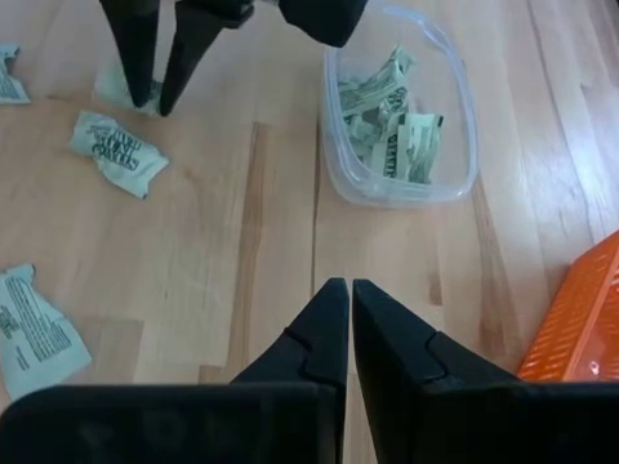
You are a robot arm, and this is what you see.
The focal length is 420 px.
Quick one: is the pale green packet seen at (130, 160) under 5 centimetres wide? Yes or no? yes
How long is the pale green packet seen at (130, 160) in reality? It measures roughly 52 millimetres.
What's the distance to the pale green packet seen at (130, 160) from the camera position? The camera is 232 millimetres from the pale green packet seen at (130, 160).
